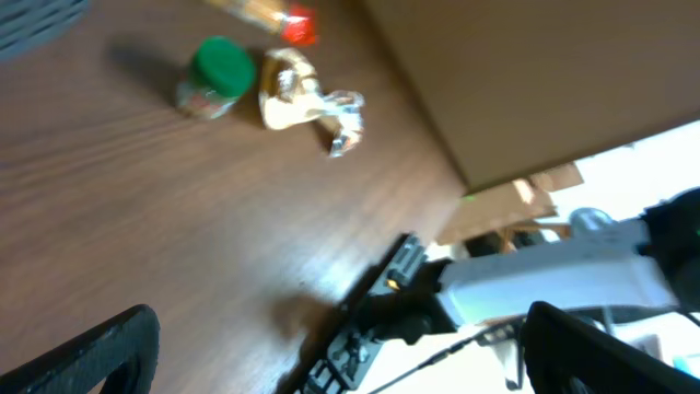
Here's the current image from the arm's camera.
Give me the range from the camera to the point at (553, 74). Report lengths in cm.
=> 71.7
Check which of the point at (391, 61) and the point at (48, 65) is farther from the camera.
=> point at (391, 61)
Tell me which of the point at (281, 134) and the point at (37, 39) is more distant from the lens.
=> point at (281, 134)
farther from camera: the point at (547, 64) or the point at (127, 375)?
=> point at (547, 64)
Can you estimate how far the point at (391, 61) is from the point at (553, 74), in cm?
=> 35.2
